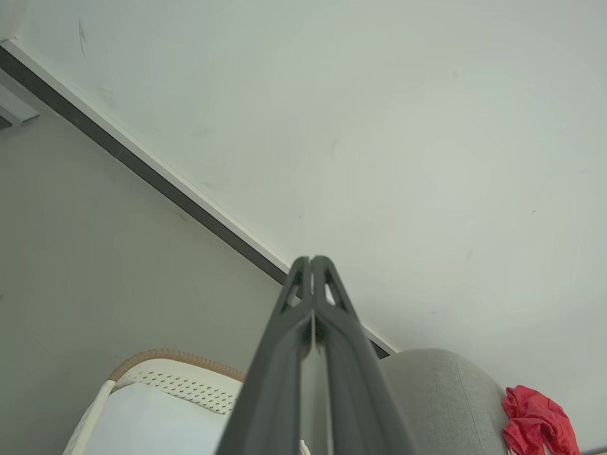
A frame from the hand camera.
Query: Say the depth of the basket located at [171, 380]. Report lengths in millimeters. Leave out the unit.
Result: 413
Query: In terms of distance to the camera, which is greater: the surface at [206, 418] or the surface at [33, 357]?
Result: surface at [206, 418]
Query: Depth to the surface at [294, 169], please. Report lengths in millimeters. Leave out the unit.
Result: 665
